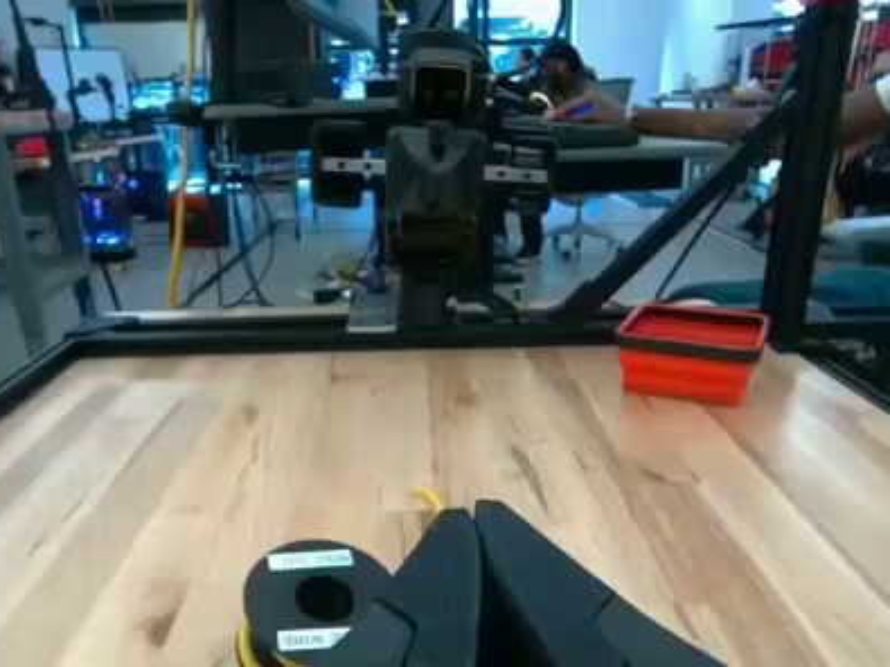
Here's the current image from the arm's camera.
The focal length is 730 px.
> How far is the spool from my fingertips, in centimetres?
The gap from the gripper tips to the spool is around 22.3 cm.
